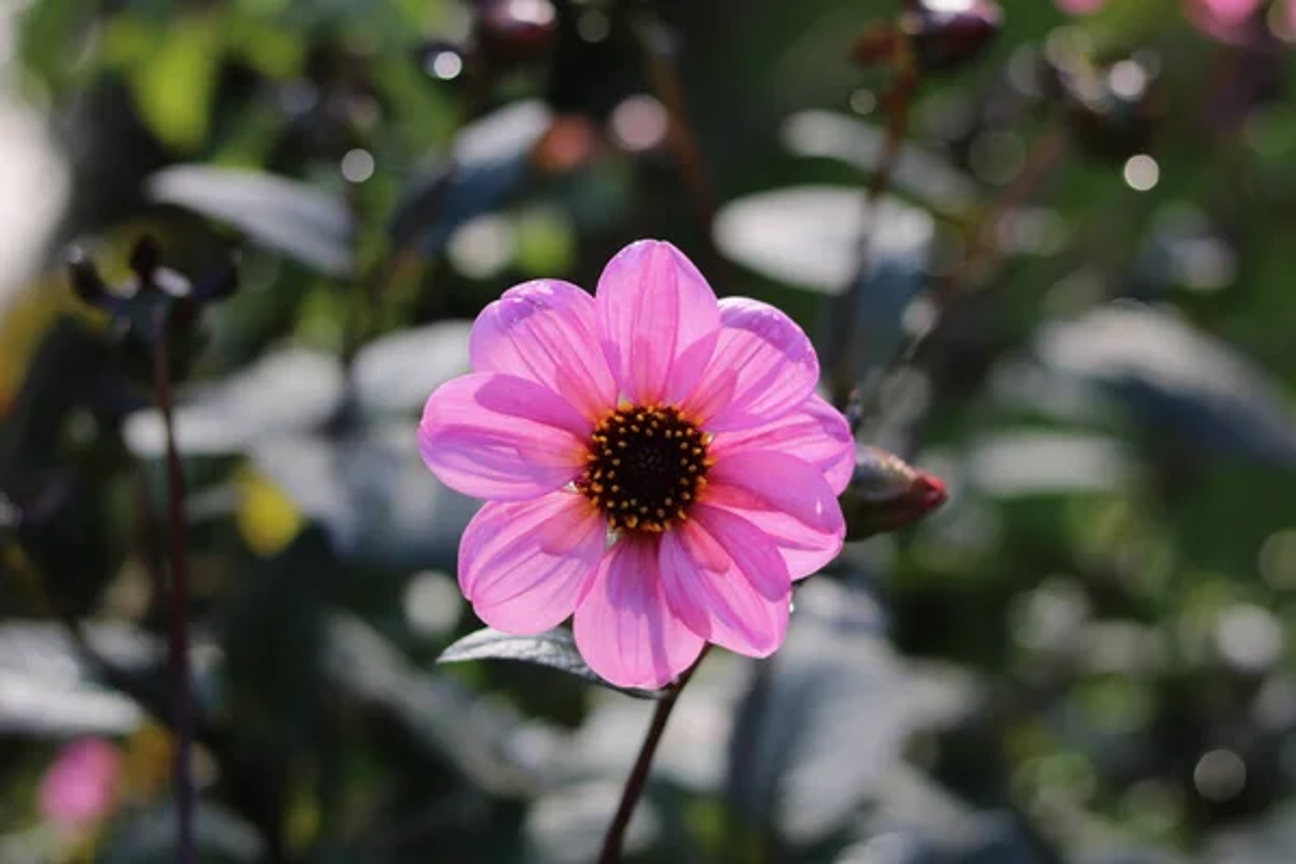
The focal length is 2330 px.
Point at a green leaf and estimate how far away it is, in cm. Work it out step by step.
Position in the image: (534, 653)
Edge pixels: (459, 640), (662, 694)
Size in pixels = sqrt((662 - 459)^2 + (694 - 640)^2) = 210 px
Physical size: about 3.6 cm
Distance from the camera = focal length * physical size / size in pixels = 2330 * 3.6 / 210 = 39.9 cm
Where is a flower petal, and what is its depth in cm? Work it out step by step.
Position in the image: (655, 322)
Edge pixels: (646, 240), (664, 400)
Size in pixels = sqrt((664 - 646)^2 + (400 - 240)^2) = 161 px
Physical size: about 2.7 cm
Distance from the camera = focal length * physical size / size in pixels = 2330 * 2.7 / 161 = 39.1 cm
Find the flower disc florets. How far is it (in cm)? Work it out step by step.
Position in the image: (644, 467)
Edge pixels: (610, 525), (679, 411)
Size in pixels = sqrt((679 - 610)^2 + (525 - 411)^2) = 133 px
Physical size: about 2.3 cm
Distance from the camera = focal length * physical size / size in pixels = 2330 * 2.3 / 133 = 40.3 cm
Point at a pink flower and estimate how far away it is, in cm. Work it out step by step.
Position in the image: (640, 465)
Edge pixels: (502, 297), (778, 642)
Size in pixels = sqrt((778 - 502)^2 + (642 - 297)^2) = 442 px
Physical size: about 7.4 cm
Distance from the camera = focal length * physical size / size in pixels = 2330 * 7.4 / 442 = 39.0 cm
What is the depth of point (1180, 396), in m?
0.651
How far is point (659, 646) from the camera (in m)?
0.385
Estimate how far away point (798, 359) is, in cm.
38.7
